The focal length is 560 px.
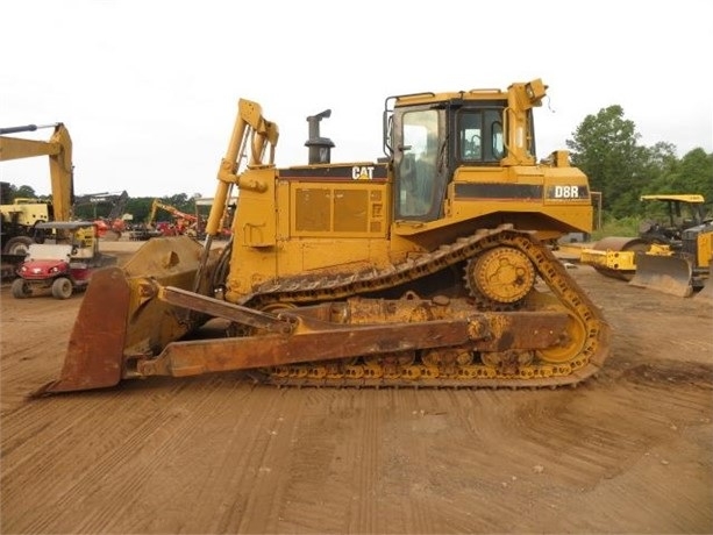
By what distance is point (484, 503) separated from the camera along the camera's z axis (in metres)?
3.42

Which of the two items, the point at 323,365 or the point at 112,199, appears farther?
the point at 112,199

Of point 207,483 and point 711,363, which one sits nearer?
point 207,483

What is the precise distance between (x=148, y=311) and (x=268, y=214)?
1637 millimetres

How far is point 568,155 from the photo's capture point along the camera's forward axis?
20.7 ft

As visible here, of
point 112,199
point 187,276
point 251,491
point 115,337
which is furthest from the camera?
point 112,199

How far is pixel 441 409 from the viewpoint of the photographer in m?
4.99

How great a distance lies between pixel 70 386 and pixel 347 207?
3.30m

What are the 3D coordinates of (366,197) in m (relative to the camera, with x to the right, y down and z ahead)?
(0.12, -0.78, 6.22)

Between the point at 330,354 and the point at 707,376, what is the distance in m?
4.29

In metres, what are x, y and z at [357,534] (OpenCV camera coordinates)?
(0.01, 1.48, 3.09)

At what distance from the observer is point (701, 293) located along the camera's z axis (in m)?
11.7

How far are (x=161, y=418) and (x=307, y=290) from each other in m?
1.81

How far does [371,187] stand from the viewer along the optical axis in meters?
6.21

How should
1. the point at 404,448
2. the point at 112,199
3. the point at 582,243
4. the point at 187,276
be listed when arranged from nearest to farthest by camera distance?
the point at 404,448
the point at 187,276
the point at 582,243
the point at 112,199

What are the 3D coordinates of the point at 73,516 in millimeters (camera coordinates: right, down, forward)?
(-1650, 1456, 3258)

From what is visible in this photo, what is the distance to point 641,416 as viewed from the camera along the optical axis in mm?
4931

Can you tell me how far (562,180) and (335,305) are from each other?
2.57 metres

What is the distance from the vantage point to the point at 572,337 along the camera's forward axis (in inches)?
227

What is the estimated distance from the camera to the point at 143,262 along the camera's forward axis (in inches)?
235

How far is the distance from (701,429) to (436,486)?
260cm

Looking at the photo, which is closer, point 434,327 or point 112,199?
point 434,327

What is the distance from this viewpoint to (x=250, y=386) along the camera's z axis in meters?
5.67
